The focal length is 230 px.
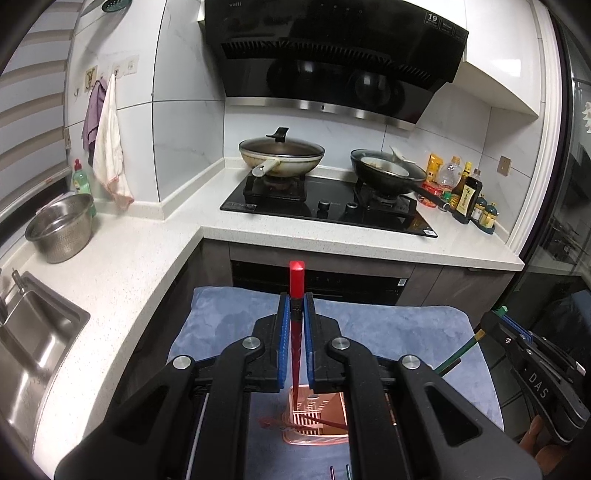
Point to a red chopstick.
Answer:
(296, 281)

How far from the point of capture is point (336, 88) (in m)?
0.78

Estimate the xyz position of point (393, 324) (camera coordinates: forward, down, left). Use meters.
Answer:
(0.456, 0.191, -0.219)

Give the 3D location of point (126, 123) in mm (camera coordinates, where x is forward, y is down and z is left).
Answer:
(450, -334, 486)

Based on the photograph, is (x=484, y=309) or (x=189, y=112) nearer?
(x=189, y=112)

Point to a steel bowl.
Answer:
[60, 229]

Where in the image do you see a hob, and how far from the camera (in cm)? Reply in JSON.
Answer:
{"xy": [325, 206], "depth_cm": 73.2}

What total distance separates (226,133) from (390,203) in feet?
2.75

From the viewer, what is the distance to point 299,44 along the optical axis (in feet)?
1.91

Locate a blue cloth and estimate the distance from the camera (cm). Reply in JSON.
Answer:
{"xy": [406, 332], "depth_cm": 43.6}

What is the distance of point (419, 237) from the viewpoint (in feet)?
2.29

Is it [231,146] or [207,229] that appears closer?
[207,229]

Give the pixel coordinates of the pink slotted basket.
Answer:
[317, 435]

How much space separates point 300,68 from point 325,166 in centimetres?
50.7

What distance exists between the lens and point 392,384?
0.06 m

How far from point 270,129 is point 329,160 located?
324 millimetres

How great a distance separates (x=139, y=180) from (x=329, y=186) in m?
0.76

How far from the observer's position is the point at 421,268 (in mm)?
676

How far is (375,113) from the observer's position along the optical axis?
860 mm

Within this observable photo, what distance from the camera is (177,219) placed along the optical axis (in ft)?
2.04

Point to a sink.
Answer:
(33, 339)

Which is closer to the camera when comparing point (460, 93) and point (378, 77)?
point (378, 77)

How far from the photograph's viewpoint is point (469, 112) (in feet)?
2.73
